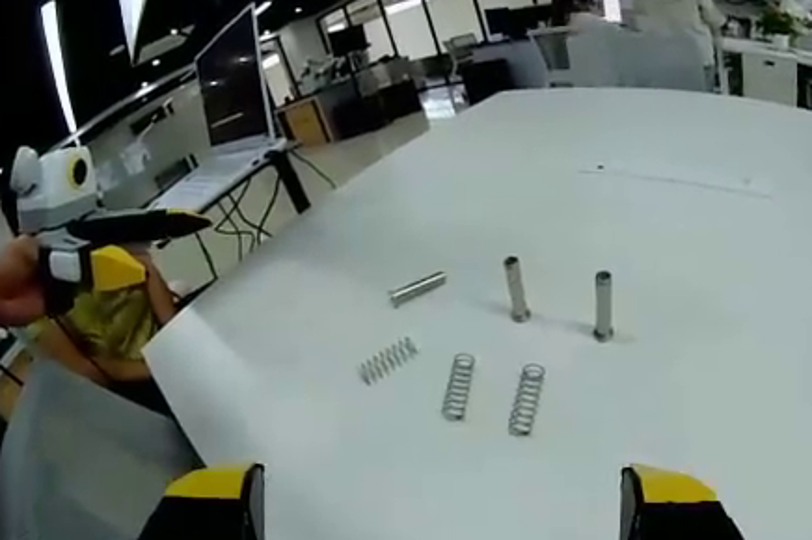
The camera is 23 cm above the work surface.
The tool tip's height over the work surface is 11 cm.
